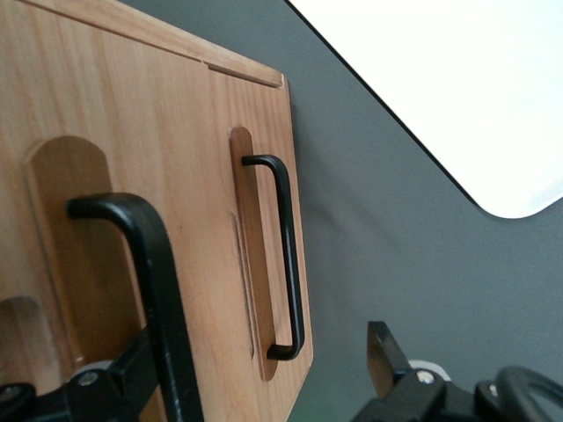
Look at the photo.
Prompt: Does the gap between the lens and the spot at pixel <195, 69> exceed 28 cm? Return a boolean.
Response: false

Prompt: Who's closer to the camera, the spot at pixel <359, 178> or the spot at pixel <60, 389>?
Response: the spot at pixel <60, 389>

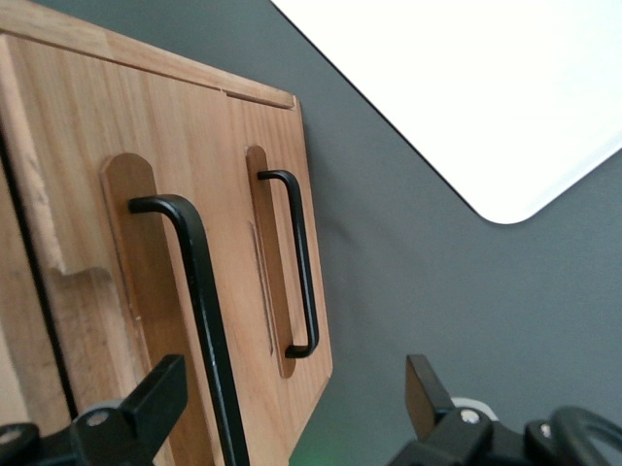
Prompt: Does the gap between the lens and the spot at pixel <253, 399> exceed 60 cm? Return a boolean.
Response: false

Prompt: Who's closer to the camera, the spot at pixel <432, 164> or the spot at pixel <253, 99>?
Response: the spot at pixel <253, 99>

